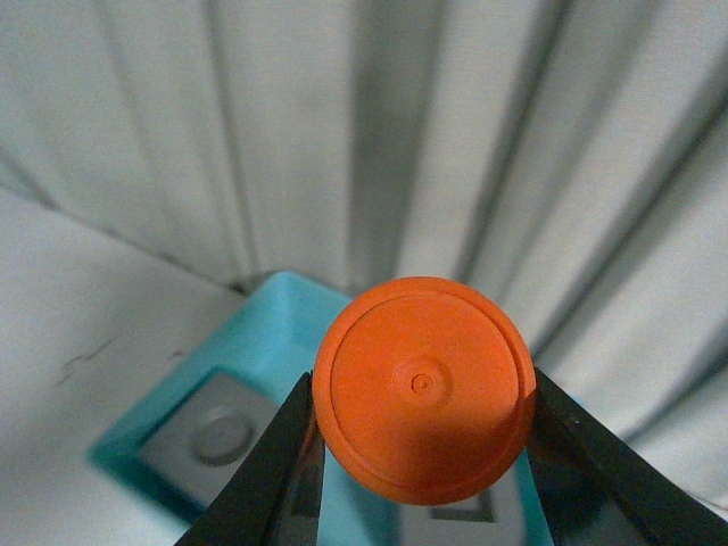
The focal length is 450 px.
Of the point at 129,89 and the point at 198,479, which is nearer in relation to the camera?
the point at 198,479

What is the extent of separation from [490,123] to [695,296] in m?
0.18

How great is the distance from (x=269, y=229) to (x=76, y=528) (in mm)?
304

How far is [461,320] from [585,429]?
0.03m

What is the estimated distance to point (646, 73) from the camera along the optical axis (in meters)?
0.23

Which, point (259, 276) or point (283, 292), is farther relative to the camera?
point (259, 276)

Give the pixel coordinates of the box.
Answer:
(245, 332)

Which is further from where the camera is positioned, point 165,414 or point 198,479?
point 165,414

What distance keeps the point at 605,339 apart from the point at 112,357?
18.97 inches

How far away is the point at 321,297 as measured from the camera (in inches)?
18.18

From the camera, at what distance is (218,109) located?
1.246 ft

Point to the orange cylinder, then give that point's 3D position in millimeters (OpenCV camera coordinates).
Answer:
(423, 364), at (12, 17, 90)

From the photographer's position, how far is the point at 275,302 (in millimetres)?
473

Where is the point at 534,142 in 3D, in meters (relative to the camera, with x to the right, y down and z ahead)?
(0.108, -0.087, 0.287)

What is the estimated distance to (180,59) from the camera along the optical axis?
35.8 cm

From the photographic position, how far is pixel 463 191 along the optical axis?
338 millimetres

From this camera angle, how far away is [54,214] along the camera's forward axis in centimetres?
64.5

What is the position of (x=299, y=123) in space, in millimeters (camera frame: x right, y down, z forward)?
(-51, -122, 354)

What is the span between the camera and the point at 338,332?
92 mm
